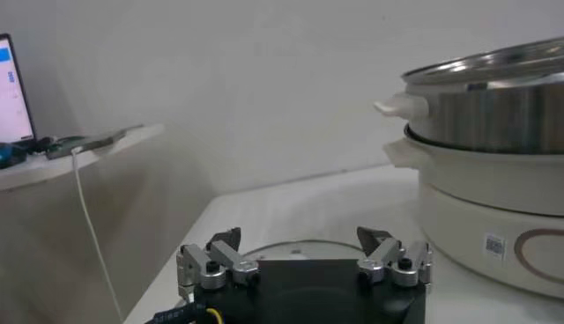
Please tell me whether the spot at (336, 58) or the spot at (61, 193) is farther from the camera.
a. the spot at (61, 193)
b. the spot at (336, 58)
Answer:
a
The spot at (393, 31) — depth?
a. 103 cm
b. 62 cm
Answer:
b
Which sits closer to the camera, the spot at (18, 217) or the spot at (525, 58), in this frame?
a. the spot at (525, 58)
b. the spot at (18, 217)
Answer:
a
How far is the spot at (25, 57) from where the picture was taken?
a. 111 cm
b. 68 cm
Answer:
b
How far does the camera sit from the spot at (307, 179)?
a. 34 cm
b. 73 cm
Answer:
b
